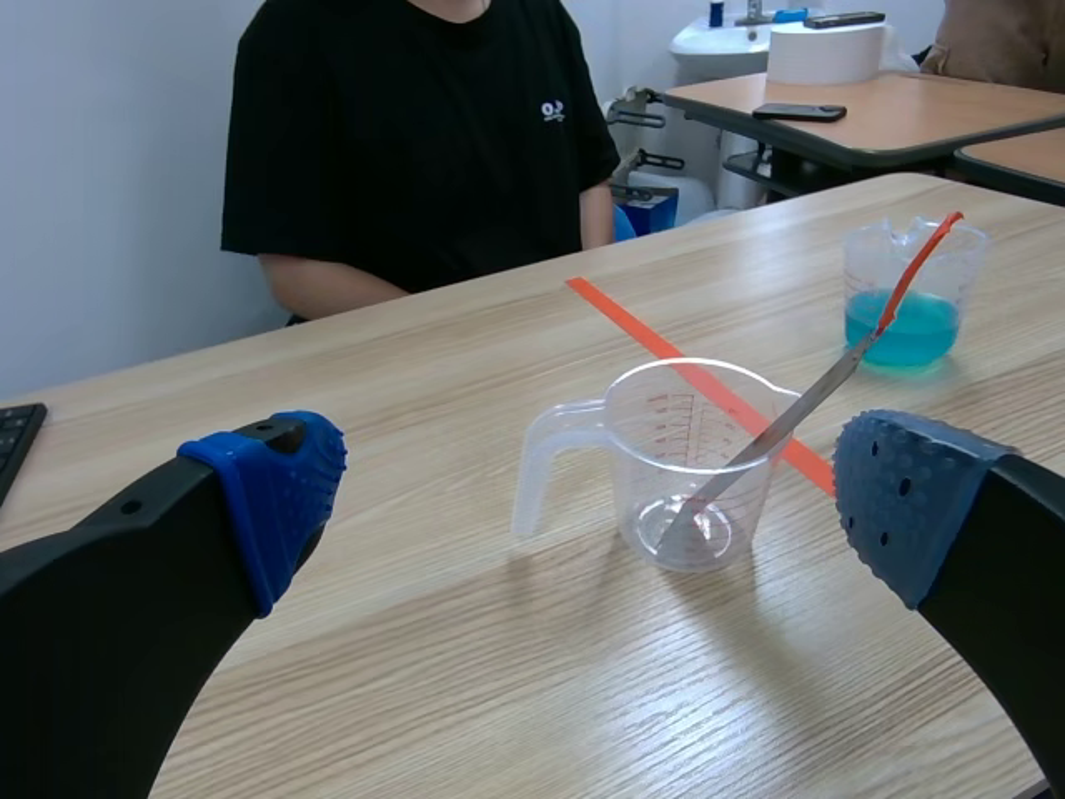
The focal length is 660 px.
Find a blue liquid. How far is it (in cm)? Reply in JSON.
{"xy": [922, 333], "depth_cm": 46.6}
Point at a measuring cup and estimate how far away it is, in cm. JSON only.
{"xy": [671, 440], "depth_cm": 37.4}
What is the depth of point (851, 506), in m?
0.109
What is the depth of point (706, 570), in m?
0.344
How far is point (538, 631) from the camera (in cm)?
32.6
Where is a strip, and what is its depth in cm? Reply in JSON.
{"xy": [801, 456], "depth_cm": 41.4}
